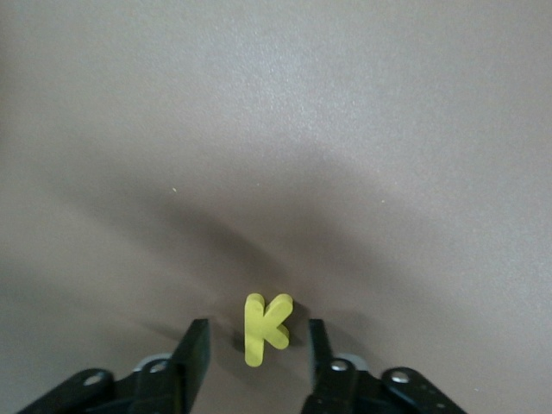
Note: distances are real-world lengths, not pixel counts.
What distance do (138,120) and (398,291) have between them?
0.142 metres

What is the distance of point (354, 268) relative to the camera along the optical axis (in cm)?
15.6

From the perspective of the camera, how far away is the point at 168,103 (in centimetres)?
14.5

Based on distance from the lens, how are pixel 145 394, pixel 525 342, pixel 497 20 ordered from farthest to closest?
pixel 525 342, pixel 497 20, pixel 145 394

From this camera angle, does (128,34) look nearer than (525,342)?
Yes

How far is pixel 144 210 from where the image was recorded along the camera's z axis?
15.3 centimetres

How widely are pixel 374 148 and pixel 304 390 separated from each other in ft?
0.403

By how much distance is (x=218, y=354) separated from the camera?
0.540 feet

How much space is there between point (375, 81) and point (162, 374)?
0.139 metres

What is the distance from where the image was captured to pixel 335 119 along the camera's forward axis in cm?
14.4

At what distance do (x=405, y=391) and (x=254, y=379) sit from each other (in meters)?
0.089

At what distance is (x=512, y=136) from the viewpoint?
0.144 meters

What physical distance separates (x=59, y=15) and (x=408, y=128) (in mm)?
155

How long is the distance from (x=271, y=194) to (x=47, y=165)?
10.3 cm

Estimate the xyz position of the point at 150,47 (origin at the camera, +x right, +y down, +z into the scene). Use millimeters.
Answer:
(-54, -69, 141)

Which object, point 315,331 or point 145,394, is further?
point 315,331

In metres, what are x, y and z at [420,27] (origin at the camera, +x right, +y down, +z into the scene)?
(0.059, -0.076, 0.137)

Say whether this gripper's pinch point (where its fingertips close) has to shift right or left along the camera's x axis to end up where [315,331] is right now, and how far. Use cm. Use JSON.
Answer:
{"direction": "right", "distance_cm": 2.6}

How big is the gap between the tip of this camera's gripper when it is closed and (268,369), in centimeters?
1.8

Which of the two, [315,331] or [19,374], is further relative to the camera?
[19,374]

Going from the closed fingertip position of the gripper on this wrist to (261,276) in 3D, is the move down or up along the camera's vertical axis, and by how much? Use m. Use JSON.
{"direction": "up", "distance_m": 0.031}

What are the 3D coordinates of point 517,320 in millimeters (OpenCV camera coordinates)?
(114, 53, 159)

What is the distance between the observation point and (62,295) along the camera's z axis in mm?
161

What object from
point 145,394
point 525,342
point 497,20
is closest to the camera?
point 145,394

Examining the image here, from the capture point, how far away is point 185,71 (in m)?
0.142

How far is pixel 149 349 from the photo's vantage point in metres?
0.165

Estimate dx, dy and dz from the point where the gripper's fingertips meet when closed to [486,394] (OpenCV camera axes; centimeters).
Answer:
(11.4, 3.0, 0.1)
